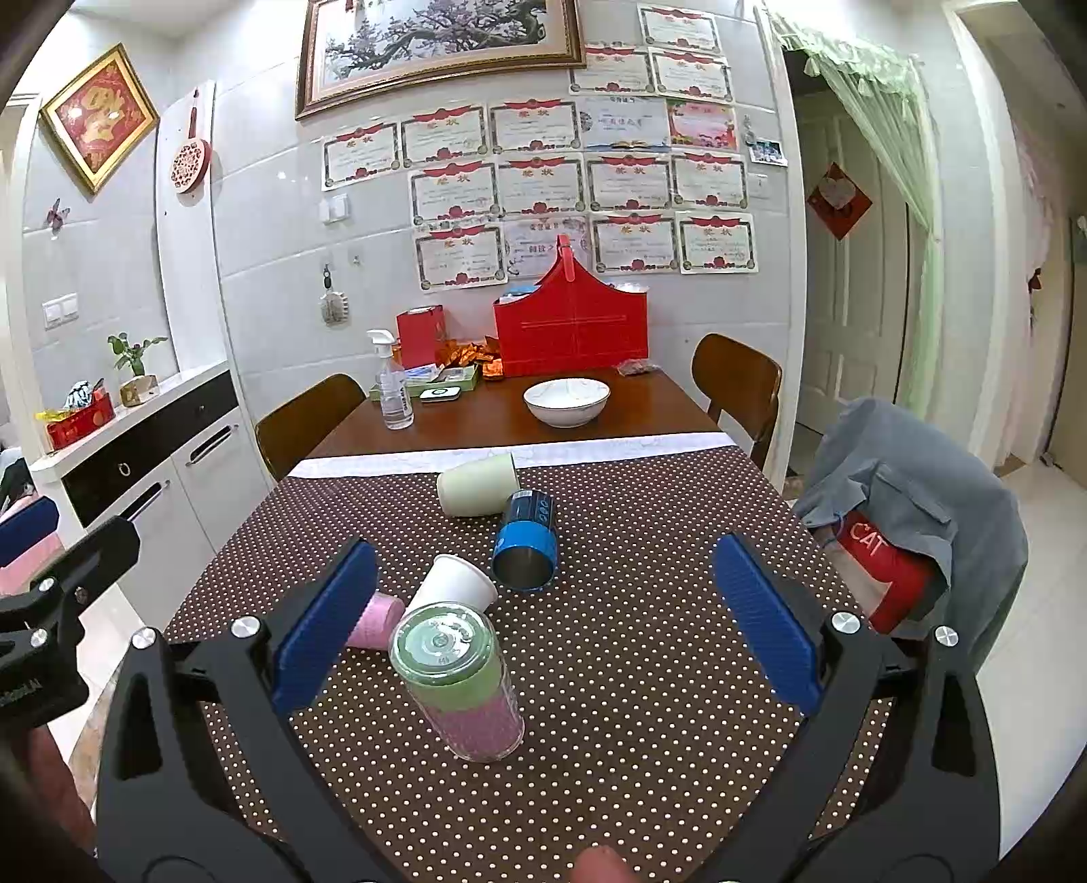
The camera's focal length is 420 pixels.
To touch the pale green cup at (476, 484), would the camera have to travel farther than the white paper cup at (452, 585) is from it? -> yes
Pulled directly away from the camera, would the green-and-pink cup at (459, 683) lead the way ahead of the pink cup at (378, 619)? -> no
